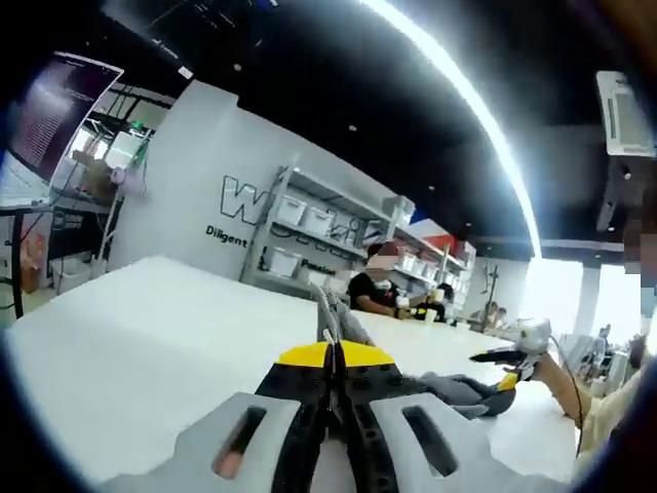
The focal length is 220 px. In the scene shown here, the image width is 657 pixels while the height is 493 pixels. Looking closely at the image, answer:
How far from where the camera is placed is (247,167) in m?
2.453

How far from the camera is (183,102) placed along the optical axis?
1763mm

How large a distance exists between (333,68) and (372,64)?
391 mm

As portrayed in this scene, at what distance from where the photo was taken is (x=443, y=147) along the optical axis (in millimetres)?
2324

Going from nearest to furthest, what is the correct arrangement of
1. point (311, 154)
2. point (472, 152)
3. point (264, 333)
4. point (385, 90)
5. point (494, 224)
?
point (264, 333) < point (385, 90) < point (472, 152) < point (311, 154) < point (494, 224)

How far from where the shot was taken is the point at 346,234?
3257 millimetres

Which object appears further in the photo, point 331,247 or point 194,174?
point 331,247

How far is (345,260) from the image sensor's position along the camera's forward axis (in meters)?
3.246

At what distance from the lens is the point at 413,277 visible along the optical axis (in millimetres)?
3796

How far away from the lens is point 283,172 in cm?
254.1

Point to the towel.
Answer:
(452, 388)

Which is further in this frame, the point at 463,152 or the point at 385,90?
the point at 463,152

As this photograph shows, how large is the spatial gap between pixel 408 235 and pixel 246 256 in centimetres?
235.9

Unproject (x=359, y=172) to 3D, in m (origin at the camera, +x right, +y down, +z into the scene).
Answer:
(0.445, -1.183, 3.326)

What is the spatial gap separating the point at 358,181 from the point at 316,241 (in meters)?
1.188

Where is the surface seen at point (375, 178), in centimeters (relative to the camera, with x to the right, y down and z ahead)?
(73.2, -114.8, 351.7)

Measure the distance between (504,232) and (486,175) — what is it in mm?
2348

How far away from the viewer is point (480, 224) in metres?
3.939
